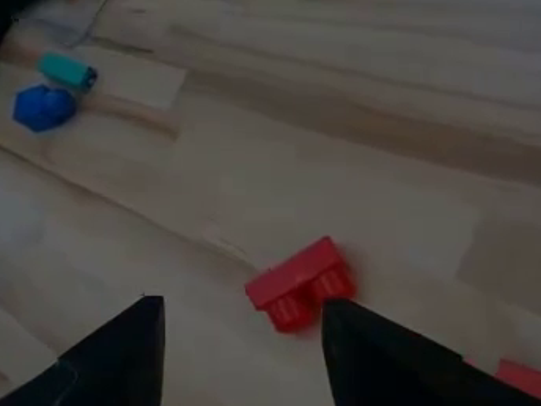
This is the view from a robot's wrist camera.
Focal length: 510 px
<question>How far off is the surface at x=414, y=200 from whoever took this picture? (in meters) Round it.</question>
<answer>~0.34 meters</answer>
<question>Any idea how far the surface at x=414, y=200 is from the surface at x=266, y=394? (in meters) Round it.</question>
<answer>~0.16 meters</answer>
<question>Estimate the camera's range to the surface at x=266, y=394. (in meters) Round it.</question>
<answer>~0.34 meters</answer>
<question>Which object has the greater depth, the surface at x=280, y=14 or the red block at pixel x=304, y=285?</question>
<answer>the surface at x=280, y=14</answer>
<question>The surface at x=151, y=161 nearer to the lens than the surface at x=502, y=11? True or false?</question>
<answer>false</answer>
<question>Distance of the surface at x=224, y=235 from the lens? (in meters) Round it.</question>
<answer>~0.39 meters</answer>
<question>How long would a straight line from the red block at pixel x=304, y=285 to the surface at x=224, y=235 be? (in meters) Round it.</question>
<answer>~0.09 meters</answer>
